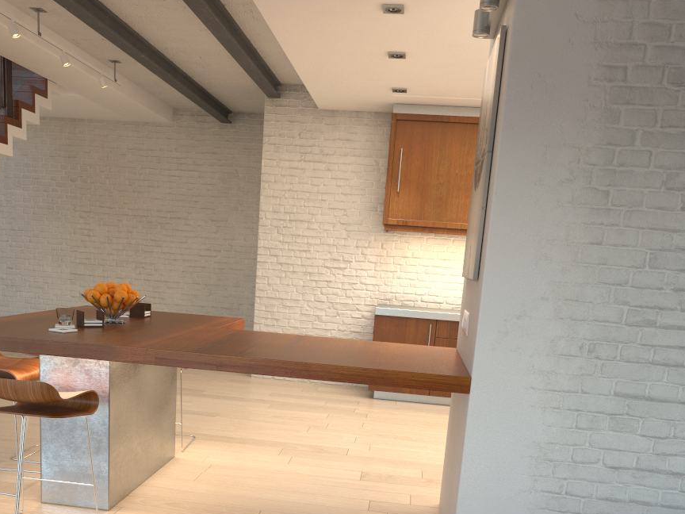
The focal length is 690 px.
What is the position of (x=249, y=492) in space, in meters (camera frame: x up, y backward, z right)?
(-1.34, -3.79, -0.53)

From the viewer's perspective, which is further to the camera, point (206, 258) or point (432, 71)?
point (206, 258)

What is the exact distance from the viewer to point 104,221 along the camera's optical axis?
9.27 meters

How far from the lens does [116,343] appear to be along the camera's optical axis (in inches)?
121

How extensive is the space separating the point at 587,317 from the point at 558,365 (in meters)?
0.22

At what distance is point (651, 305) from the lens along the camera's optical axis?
2.79 metres

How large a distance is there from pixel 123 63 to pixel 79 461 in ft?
15.6

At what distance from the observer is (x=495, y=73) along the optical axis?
121 inches

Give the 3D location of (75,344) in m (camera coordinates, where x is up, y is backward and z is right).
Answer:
(-0.38, -3.02, -1.18)

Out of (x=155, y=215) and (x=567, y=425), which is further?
(x=155, y=215)

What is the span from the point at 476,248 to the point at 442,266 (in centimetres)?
431

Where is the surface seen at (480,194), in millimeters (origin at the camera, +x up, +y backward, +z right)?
(258, -3133, 594)

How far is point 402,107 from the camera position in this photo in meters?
6.93

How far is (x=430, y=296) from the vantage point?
7311mm

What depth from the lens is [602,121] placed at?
9.25 ft

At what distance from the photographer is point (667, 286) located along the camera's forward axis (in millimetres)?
2786

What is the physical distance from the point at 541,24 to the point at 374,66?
2.97 m

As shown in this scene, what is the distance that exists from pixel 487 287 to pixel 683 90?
39.3 inches

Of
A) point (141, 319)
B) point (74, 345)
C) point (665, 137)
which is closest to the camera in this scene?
point (665, 137)

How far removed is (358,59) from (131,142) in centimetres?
463

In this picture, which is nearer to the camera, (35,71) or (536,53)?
(536,53)

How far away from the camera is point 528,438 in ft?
9.28

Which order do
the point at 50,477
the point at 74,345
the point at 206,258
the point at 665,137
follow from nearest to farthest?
1. the point at 665,137
2. the point at 74,345
3. the point at 50,477
4. the point at 206,258
